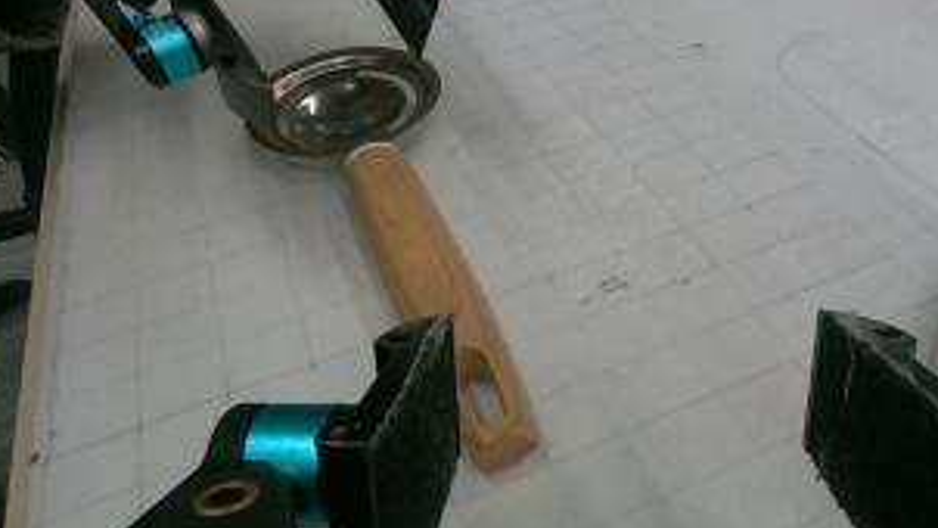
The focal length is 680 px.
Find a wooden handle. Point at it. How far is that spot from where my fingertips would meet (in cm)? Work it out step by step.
Where the fingertips would meet: pixel (619, 376), depth ≈ 11.2 cm
Wooden handle: pixel (430, 284), depth ≈ 18.4 cm
Forward = object depth − fingertip depth = 18.4 − 11.2 = 7.2 cm
Right of the fingertips ≈ -4.6 cm
Down from the fingertips ≈ -2.1 cm
Distance = √(forward² + right² + down²) = √(7.2² + (-4.6)² + (-2.1)²) = 8.8 cm
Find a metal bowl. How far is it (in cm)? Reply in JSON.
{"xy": [352, 94], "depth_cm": 24.5}
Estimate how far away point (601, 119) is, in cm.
25.9
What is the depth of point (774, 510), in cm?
15.3
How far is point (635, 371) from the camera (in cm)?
18.1
